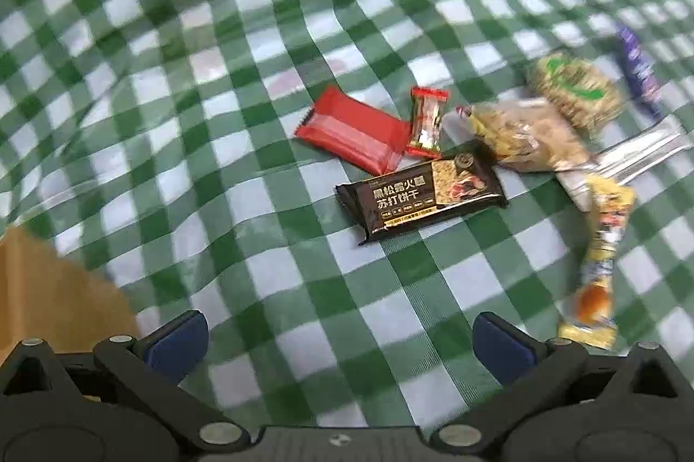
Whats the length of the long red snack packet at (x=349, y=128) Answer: About 8.0 centimetres.
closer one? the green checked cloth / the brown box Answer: The brown box.
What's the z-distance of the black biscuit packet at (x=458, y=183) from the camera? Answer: About 27.9 centimetres.
